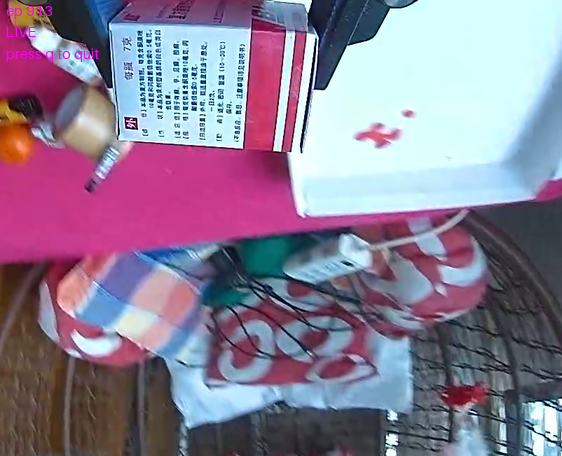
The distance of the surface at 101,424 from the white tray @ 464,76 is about 97.0cm.
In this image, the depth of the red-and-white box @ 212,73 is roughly 9.4cm.
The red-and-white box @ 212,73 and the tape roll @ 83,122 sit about 21.2cm from each other.
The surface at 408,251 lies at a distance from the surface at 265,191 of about 21.1cm.
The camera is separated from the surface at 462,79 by 30.1cm.
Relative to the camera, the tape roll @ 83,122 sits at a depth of 26.7cm.
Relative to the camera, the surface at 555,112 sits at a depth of 32.6cm.
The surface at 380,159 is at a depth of 39.8cm.
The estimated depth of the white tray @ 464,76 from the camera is 29.8cm.
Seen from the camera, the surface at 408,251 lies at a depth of 53.5cm.
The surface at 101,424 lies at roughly 86.4cm from the camera.
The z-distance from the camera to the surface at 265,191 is 44.8cm.
